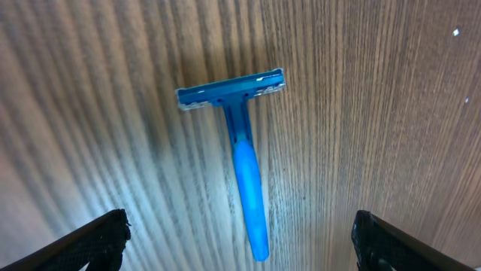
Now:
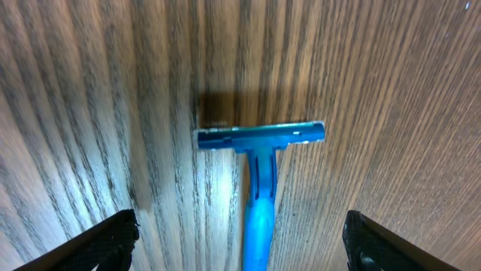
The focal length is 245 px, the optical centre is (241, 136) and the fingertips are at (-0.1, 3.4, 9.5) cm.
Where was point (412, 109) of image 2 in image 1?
[366, 51]
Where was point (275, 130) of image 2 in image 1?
[241, 79]
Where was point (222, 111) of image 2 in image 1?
[197, 74]
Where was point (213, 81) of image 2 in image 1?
[185, 48]
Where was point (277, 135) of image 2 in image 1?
[243, 83]
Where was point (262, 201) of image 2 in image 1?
[241, 145]
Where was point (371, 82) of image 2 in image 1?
[320, 30]
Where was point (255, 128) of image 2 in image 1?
[225, 80]
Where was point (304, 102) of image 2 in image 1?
[265, 56]
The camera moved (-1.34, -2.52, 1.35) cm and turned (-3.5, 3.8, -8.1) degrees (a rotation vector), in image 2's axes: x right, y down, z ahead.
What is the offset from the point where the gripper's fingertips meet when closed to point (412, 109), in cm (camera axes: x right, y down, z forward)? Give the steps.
Same point in image 1: (366, 51)
Lens distortion: small
Without the rotation = (366, 51) rotated by (3.5, -3.8, 8.1) degrees = (360, 54)
Disparity in y = 54 - 109 = -55 px
Pixels from centre = 54 - 136 = -82 px
Depth = (focal length * move down - pixels from centre * move ahead) / disparity = (245 * (-2.52) - (-82) * 1.35) / (-55) = (-617.4 - (-110.7)) / (-55) = -506.7 / (-55) = 9.2 cm
Right of the camera: about 6.6 cm
Down from the camera: about -1.0 cm
Offset = (right, down, depth) - fingertips = (6.6, -1.0, 9.2) - (-0.1, 3.4, 9.5) = (6.7, -4.4, -0.3) cm
Between the fingers? no
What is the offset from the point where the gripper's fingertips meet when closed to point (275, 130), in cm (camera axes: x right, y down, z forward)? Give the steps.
Same point in image 1: (241, 79)
Lens distortion: small
Without the rotation = (241, 79) rotated by (3.5, -3.8, 8.1) degrees = (234, 62)
Disparity in y = 62 - 130 = -68 px
Pixels from centre = 62 - 136 = -74 px
Depth = (focal length * move down - pixels from centre * move ahead) / disparity = (245 * (-2.52) - (-74) * 1.35) / (-68) = (-617.4 - (-99.9)) / (-68) = -517.5 / (-68) = 7.6 cm
Right of the camera = (x - centre x) * depth / focal length = (275 - 241) * 7.6 / 245 = 1.1 cm
Down from the camera = (y - centre y) * depth / focal length = (130 - 136) * 7.6 / 245 = -0.2 cm
Offset = (right, down, depth) - fingertips = (1.1, -0.2, 7.6) - (-0.1, 3.4, 9.5) = (1.2, -3.6, -1.9) cm
Between the fingers? no
